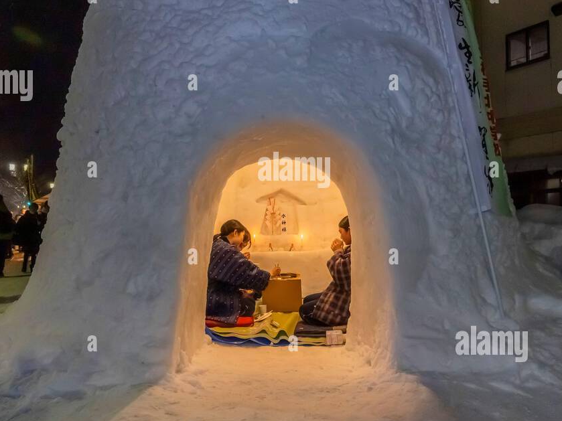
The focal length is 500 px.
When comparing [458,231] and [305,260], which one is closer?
[458,231]

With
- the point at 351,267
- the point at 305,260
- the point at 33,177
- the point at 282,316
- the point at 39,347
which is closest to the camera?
the point at 39,347

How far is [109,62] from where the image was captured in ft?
14.3

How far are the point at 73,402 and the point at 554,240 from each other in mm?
4729

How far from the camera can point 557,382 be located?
3424 millimetres

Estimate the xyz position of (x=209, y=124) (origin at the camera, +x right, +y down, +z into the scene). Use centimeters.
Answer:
(-57, -69, 402)

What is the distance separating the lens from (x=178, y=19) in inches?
166

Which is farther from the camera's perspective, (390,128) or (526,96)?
(526,96)

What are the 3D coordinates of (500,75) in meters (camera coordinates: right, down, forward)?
(4.90, -3.00, 10.98)

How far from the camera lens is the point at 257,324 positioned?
6.08 meters

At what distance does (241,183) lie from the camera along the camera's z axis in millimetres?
9163

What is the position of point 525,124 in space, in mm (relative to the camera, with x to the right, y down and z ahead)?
(5142, -1804, 10359)

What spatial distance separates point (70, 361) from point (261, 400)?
4.68 feet

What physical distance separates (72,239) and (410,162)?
9.35 feet

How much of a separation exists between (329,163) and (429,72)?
59.0 inches

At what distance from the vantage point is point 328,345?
17.0 feet

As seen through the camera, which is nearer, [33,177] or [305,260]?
[305,260]

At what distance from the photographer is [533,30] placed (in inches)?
406

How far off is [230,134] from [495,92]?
9000mm

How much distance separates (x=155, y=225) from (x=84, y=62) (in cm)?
184

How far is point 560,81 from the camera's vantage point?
963cm

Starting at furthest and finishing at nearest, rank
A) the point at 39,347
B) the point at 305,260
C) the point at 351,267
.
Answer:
the point at 305,260, the point at 351,267, the point at 39,347

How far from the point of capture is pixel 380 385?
3.61 metres
